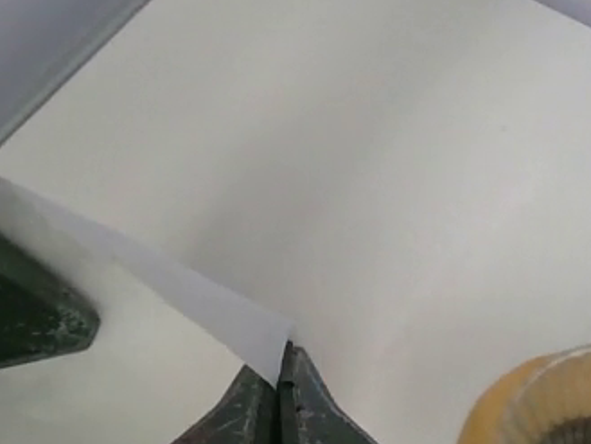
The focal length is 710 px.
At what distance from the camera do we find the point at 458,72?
0.567m

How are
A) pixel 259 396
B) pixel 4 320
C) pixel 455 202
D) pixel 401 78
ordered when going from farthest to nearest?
1. pixel 401 78
2. pixel 455 202
3. pixel 4 320
4. pixel 259 396

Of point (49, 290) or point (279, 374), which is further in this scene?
point (49, 290)

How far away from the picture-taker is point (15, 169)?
1.916 ft

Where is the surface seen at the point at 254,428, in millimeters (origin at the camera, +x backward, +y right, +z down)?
(-96, -6, 29)

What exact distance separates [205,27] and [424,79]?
198 millimetres

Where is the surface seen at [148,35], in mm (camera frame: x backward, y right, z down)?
(-631, -130, -164)

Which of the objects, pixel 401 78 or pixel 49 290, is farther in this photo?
pixel 401 78

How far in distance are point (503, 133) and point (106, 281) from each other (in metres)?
0.428

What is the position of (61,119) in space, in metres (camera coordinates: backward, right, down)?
(-0.602, -0.198, -0.086)

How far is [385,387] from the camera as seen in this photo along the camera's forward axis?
46.4cm

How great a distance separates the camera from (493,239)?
500 mm

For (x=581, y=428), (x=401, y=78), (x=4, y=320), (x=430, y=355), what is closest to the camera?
(x=4, y=320)

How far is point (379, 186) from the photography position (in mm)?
531

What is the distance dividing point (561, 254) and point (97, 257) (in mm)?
399

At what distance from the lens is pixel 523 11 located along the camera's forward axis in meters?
0.585

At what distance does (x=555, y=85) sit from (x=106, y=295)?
468 mm

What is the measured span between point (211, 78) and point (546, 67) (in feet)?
0.891

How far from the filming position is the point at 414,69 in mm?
575

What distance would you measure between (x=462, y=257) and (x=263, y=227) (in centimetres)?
14.7

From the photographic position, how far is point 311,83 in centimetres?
58.3

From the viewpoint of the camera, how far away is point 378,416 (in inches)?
17.94

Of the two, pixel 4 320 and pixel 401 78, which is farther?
pixel 401 78
